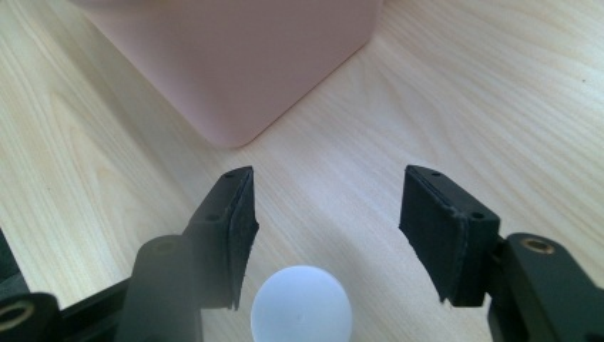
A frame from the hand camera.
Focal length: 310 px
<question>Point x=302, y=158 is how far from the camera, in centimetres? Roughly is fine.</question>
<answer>20 cm</answer>
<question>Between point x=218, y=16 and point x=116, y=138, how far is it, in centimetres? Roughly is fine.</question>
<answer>14 cm</answer>
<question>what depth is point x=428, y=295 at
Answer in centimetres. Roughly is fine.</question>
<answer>17 cm</answer>
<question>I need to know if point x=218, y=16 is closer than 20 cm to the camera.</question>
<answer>yes</answer>
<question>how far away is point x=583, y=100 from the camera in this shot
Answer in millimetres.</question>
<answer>196 mm</answer>
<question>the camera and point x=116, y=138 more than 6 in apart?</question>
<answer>yes</answer>
